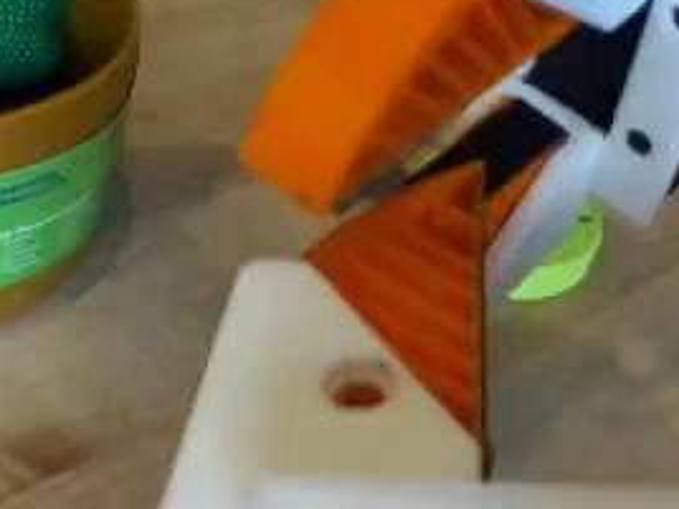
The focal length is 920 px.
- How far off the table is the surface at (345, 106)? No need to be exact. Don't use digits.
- Twenty centimetres.
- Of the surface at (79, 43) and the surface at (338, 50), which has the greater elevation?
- The surface at (338, 50).
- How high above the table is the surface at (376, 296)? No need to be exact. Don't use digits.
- Twenty centimetres.
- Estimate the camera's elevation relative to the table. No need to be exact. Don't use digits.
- Twenty-eight centimetres.
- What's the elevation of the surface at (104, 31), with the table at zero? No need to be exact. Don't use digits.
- Eight centimetres.
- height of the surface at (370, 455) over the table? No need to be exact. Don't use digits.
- Twenty-one centimetres.
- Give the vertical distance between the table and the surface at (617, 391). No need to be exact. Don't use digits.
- Zero centimetres.
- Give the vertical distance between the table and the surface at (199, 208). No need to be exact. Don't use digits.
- Zero centimetres.
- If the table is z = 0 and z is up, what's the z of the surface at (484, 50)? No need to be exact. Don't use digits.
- Twenty centimetres.
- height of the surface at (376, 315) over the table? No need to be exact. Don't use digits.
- Twenty centimetres.
